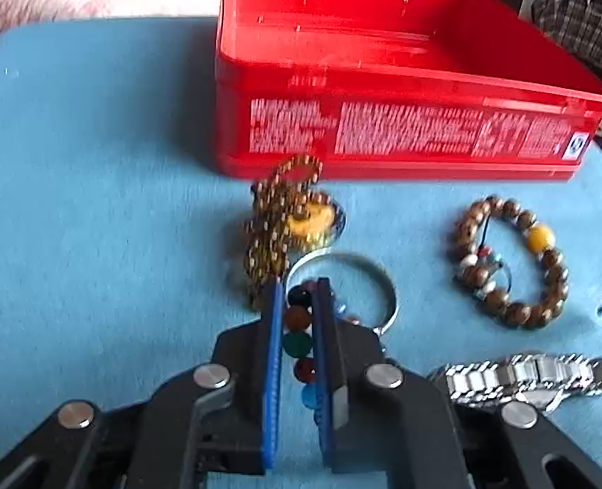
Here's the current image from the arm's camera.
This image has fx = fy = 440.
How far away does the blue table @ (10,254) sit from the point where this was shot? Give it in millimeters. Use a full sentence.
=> From the lens, the blue table @ (10,254) is about 174 mm away.
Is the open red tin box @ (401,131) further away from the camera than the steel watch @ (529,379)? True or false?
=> true
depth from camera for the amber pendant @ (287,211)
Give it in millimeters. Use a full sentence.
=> The amber pendant @ (287,211) is at a depth of 181 mm.
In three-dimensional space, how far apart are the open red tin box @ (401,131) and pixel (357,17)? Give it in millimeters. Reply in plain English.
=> Straight-line distance, the open red tin box @ (401,131) to pixel (357,17): 227 mm.
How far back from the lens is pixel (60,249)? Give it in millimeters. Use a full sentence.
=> The range from the camera to pixel (60,249) is 181 mm.
